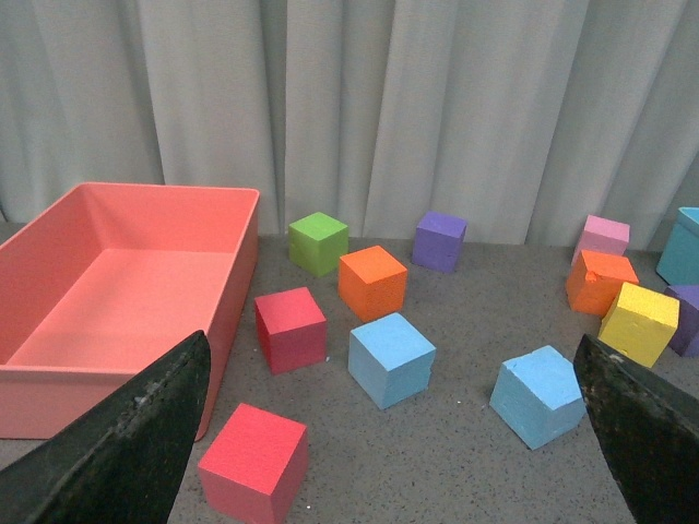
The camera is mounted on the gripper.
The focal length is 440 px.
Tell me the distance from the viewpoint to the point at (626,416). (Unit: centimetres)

8.2 centimetres.

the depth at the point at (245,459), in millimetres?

311 millimetres.

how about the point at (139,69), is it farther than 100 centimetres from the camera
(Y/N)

N.

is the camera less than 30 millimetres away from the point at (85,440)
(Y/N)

N.

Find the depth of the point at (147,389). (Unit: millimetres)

77 millimetres.

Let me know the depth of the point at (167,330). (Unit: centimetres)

50.5 centimetres.

